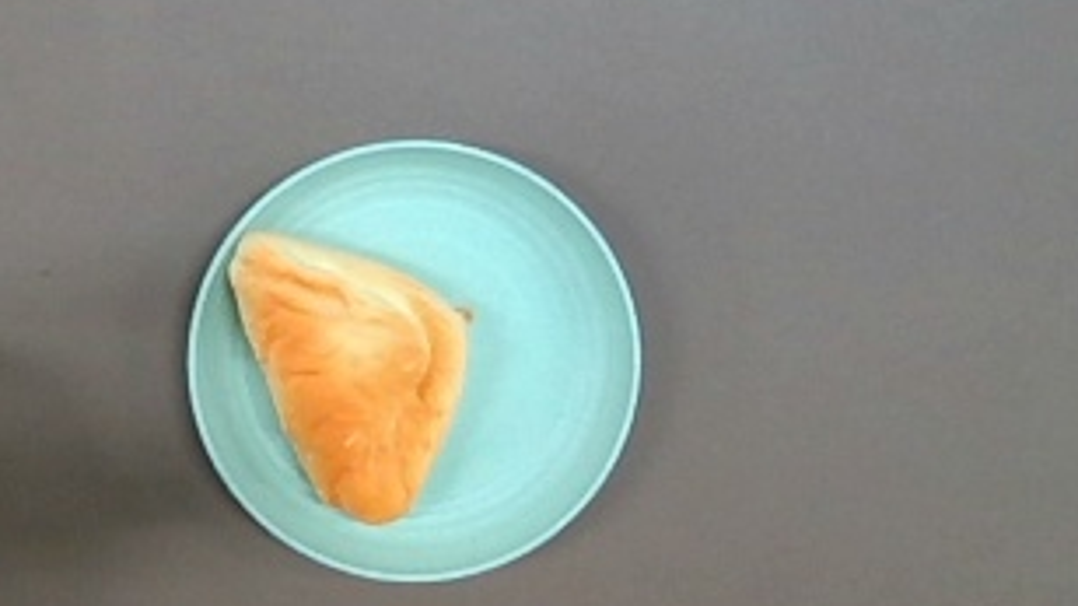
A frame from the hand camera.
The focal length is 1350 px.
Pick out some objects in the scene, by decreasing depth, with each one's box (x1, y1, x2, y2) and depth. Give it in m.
- light green plate: [189, 140, 640, 581]; 0.613 m
- bread slice: [231, 231, 469, 525]; 0.581 m

